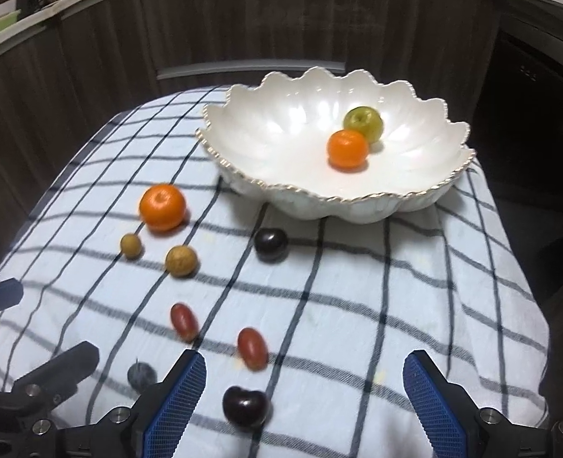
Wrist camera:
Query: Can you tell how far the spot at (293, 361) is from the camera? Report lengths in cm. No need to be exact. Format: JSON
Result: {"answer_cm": 19}
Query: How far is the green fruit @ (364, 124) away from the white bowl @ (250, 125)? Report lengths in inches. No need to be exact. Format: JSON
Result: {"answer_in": 5}
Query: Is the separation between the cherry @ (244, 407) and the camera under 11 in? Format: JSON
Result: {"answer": true}
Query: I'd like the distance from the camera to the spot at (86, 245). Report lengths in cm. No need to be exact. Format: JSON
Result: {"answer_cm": 28}
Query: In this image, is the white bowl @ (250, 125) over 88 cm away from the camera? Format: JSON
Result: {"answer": false}
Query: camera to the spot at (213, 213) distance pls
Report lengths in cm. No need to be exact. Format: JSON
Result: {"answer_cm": 30}
